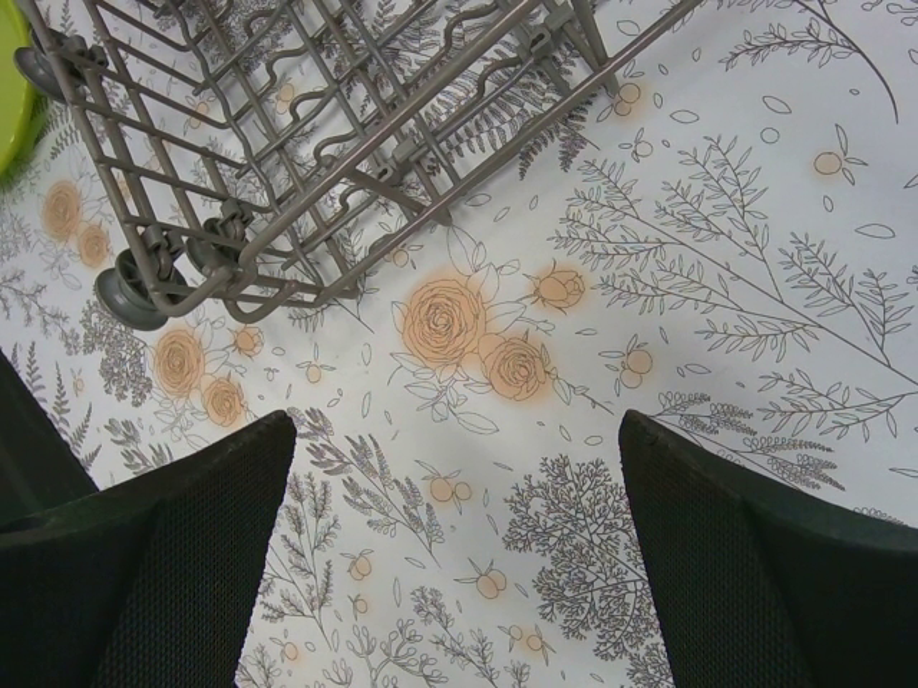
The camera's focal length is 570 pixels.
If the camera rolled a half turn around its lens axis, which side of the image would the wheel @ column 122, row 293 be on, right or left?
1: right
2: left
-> 1: right
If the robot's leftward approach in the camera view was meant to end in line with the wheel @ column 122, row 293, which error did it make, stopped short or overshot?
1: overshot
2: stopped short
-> 2: stopped short
